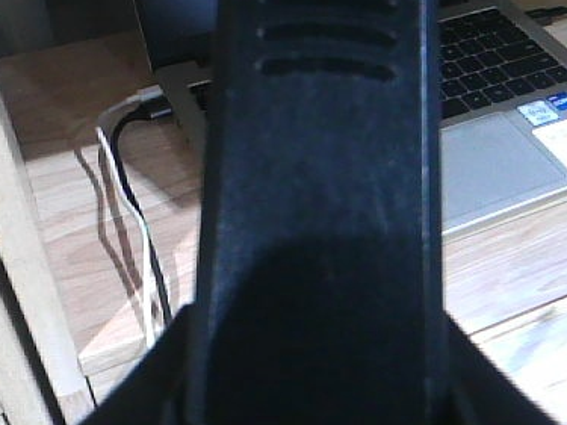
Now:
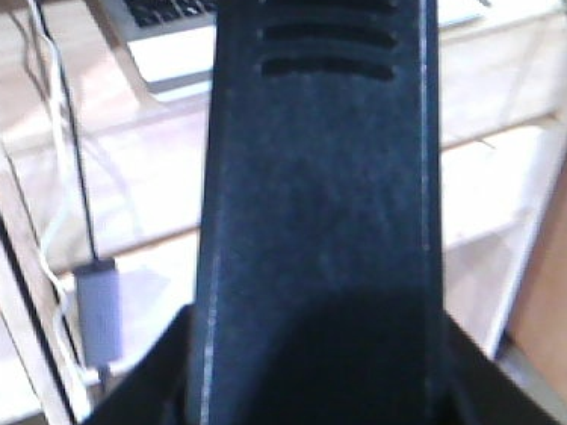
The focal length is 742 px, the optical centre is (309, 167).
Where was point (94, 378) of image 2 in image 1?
out of view
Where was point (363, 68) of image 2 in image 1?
moved
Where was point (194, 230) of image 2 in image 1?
hidden
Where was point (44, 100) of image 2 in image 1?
[129, 290]
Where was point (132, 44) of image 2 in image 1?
hidden
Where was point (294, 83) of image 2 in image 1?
moved
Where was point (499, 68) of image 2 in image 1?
out of view
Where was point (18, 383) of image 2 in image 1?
out of view
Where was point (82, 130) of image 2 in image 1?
hidden
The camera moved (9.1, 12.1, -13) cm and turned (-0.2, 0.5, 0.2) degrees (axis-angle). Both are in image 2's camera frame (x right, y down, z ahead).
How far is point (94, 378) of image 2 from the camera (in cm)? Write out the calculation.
Match in image 1: out of view, so can't triangulate
Depth by eye ≈ 69.9 cm
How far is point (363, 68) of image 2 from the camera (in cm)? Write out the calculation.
Match in image 1: it moved, so can't triangulate
Depth by eye ≈ 9.9 cm
